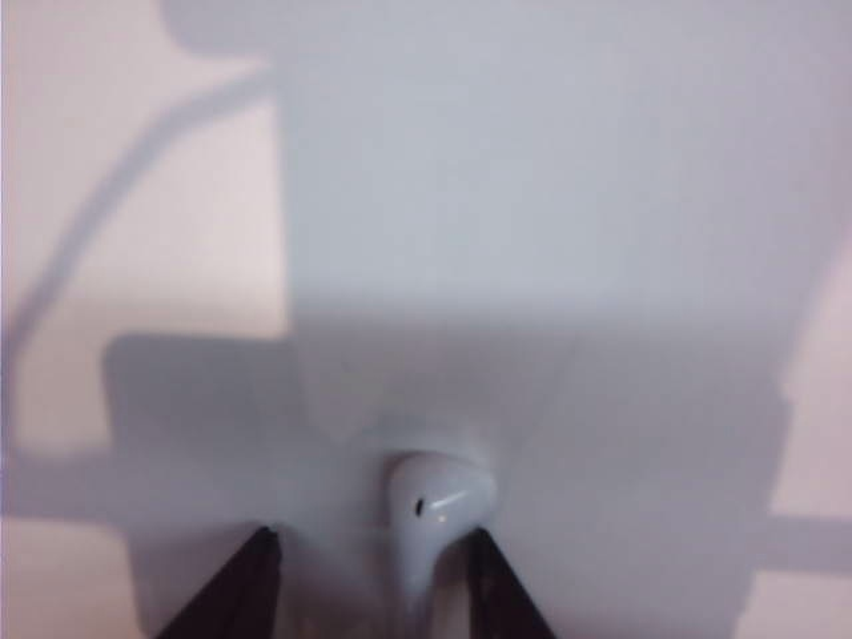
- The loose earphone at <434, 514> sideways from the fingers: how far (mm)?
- right 9 millimeters
